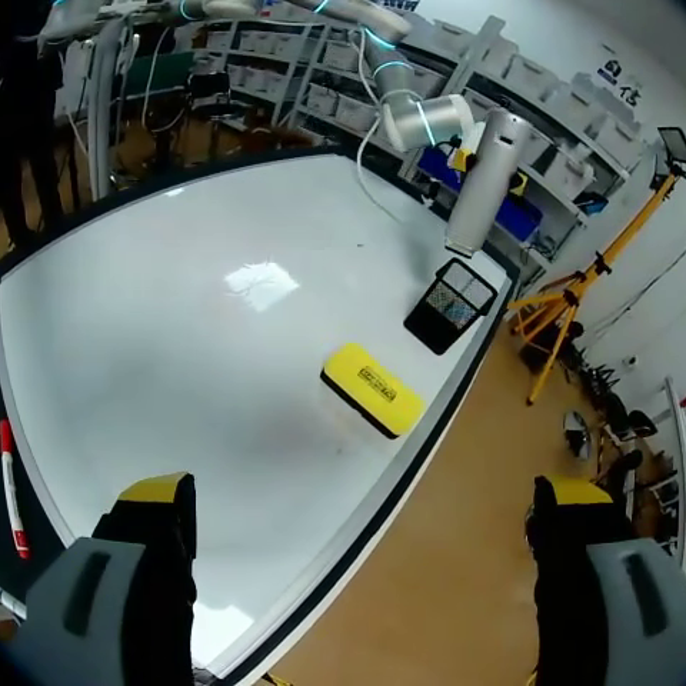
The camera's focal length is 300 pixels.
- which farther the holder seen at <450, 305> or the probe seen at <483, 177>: the holder
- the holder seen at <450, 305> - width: 7.1cm
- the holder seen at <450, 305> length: 12.1cm
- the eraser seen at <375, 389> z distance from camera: 30.7cm
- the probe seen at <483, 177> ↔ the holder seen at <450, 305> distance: 16.2cm
